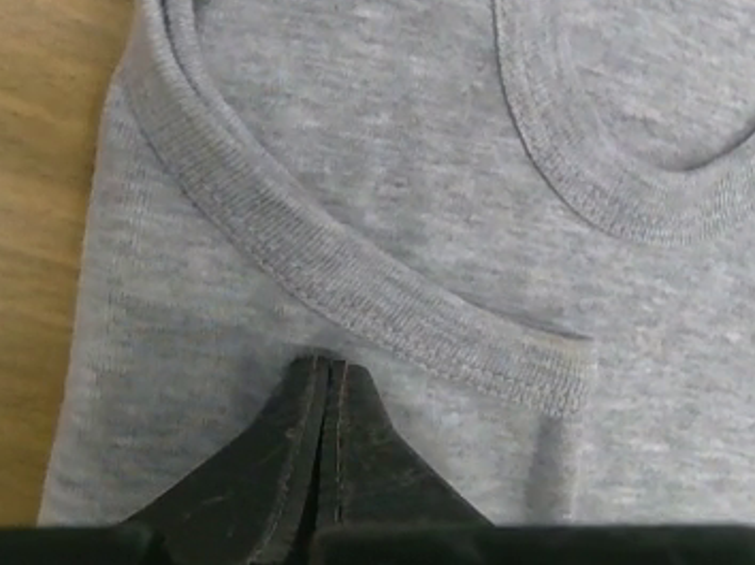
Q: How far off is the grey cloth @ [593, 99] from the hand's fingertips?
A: roughly 72 millimeters
